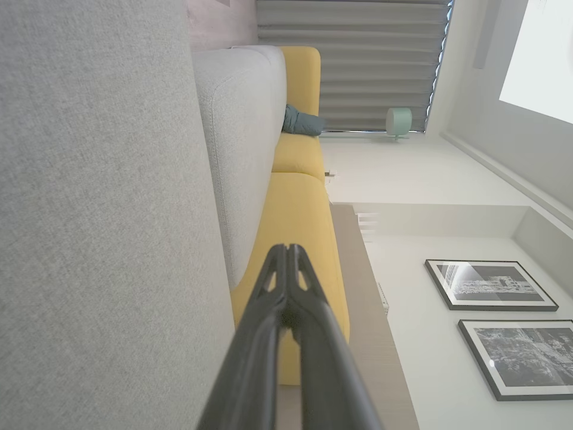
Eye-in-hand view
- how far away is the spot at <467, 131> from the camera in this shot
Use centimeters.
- 333.5 centimeters.
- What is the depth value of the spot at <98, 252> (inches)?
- 7.1 inches.
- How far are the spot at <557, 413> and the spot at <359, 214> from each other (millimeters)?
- 1457 millimeters.
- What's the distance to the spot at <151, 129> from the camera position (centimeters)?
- 24.8 centimeters.
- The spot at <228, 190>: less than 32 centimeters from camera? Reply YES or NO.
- NO.
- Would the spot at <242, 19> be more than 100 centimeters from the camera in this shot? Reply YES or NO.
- YES.
